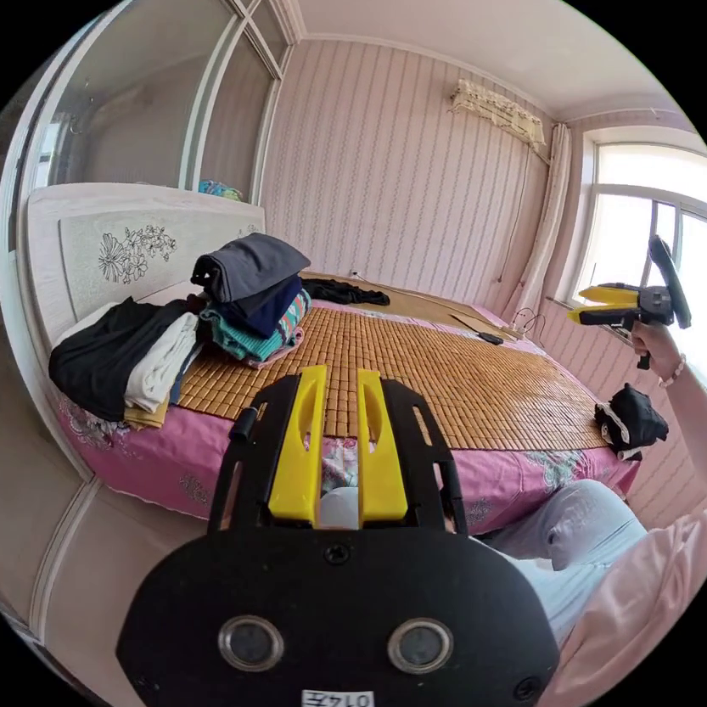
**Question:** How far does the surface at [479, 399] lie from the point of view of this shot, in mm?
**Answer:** 718 millimeters

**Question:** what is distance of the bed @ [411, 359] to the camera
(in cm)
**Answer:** 89 centimeters

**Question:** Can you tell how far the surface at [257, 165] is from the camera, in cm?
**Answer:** 161 centimeters

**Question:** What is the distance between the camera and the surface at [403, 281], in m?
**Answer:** 2.24 meters

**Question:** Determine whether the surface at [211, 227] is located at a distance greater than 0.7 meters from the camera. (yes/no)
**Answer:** yes

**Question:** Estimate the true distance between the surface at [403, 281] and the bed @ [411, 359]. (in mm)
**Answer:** 1560 millimeters

